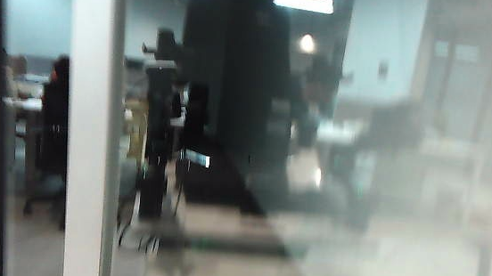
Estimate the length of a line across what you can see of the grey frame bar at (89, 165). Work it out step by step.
True size ≈ 4.7 cm
Opposite edges: (69, 165), (118, 167)
Size in pixels = √((118 − 69)² + (167 − 165)²) = 49 px
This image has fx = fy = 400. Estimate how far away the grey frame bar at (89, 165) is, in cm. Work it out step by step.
Distance = focal length × true size / size in pixels = 400 × 4.7 / 49 = 38.4 cm
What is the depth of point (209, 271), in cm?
93.6
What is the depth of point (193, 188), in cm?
132.8
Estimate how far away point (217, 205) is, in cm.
129.4
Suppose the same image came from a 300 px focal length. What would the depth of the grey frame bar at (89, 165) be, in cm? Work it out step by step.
Distance = focal length × true size / size in pixels = 300 × 4.7 / 49 = 28.8 cm
